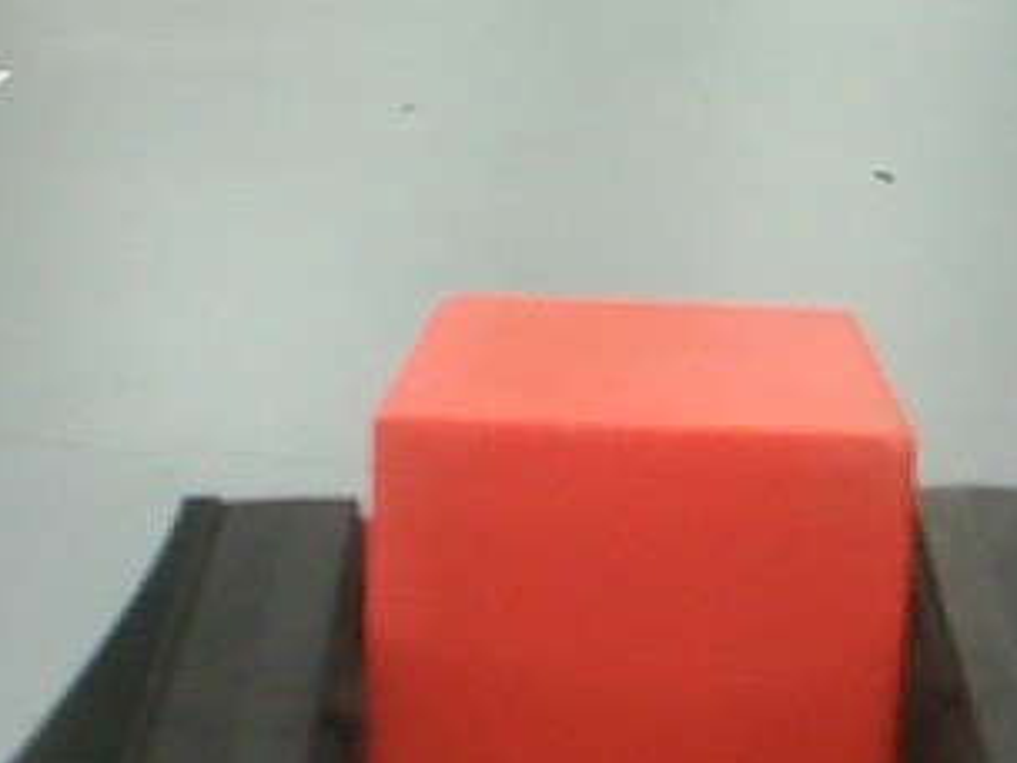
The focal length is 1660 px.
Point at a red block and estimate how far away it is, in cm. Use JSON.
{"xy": [640, 530], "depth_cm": 10.2}
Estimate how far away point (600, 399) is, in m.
0.10
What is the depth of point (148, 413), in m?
1.81
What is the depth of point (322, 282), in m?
2.05
